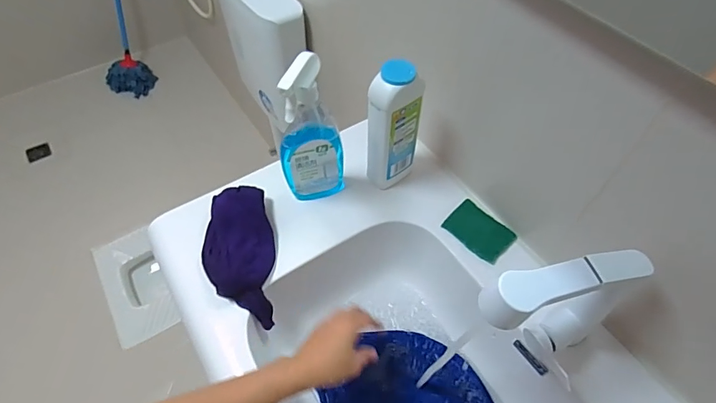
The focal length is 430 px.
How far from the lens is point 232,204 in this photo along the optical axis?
2.149 ft

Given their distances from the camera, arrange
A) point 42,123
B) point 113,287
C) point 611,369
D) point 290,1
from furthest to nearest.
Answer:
1. point 42,123
2. point 113,287
3. point 290,1
4. point 611,369

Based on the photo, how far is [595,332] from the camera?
57.3 centimetres

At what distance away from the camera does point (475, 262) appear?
2.116ft

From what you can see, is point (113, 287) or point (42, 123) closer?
point (113, 287)

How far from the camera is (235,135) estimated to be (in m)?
2.58

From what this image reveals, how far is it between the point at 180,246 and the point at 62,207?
1.86 m

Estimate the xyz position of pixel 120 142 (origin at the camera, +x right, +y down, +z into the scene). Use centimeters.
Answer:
(-126.9, -31.5, 227.5)

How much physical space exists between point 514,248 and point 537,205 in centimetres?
7.5

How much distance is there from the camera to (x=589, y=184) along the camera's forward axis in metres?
0.58

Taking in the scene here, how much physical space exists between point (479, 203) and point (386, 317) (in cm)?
25.0

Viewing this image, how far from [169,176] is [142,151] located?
196 millimetres

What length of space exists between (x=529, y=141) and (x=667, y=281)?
25.4 centimetres

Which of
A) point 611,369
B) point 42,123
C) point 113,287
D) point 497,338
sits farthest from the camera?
point 42,123

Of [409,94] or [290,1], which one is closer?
[409,94]

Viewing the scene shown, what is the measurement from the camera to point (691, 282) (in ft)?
1.61

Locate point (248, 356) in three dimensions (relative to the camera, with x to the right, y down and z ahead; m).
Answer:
(-0.149, 0.211, 0.580)

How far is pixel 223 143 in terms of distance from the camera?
2.57 m

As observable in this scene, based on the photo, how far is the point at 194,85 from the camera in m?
2.38

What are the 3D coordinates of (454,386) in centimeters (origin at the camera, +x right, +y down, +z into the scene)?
(14.7, 28.1, 64.6)

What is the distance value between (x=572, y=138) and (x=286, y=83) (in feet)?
1.30

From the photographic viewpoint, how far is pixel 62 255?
2141mm

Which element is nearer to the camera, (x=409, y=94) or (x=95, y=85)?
(x=409, y=94)
